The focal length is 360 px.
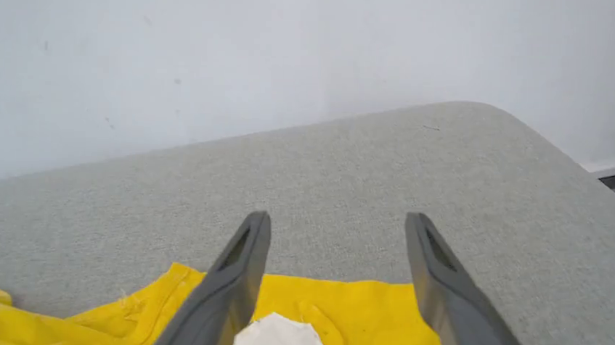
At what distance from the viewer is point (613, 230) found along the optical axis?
0.26 metres

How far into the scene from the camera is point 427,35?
21.46 inches

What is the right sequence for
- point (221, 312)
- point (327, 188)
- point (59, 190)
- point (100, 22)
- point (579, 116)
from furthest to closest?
point (579, 116), point (100, 22), point (59, 190), point (327, 188), point (221, 312)

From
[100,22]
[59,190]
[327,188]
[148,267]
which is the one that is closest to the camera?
[148,267]

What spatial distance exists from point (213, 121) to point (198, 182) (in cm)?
24.7

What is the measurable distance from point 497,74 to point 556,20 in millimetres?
120

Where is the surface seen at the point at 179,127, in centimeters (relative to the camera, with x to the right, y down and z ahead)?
(-20.9, -7.4, 60.6)

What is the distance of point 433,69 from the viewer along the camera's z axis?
579mm

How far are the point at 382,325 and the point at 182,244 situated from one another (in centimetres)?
17.2

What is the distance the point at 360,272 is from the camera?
0.25 metres

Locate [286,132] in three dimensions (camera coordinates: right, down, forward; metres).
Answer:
(-0.027, -0.051, 0.463)

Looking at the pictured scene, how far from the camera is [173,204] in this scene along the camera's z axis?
349 millimetres

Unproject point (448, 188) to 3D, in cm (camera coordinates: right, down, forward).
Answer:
(12.9, 1.5, 32.0)

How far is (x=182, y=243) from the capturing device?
0.30 meters

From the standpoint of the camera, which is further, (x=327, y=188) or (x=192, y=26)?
(x=192, y=26)

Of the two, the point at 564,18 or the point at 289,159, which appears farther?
the point at 564,18

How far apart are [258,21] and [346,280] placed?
408mm

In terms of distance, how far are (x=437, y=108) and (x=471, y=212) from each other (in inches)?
9.25

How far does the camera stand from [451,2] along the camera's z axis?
51.8 centimetres

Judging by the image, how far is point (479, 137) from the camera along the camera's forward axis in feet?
1.29

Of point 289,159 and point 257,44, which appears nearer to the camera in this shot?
point 289,159

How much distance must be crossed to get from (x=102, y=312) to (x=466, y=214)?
0.919 feet

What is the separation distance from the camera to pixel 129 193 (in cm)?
37.9
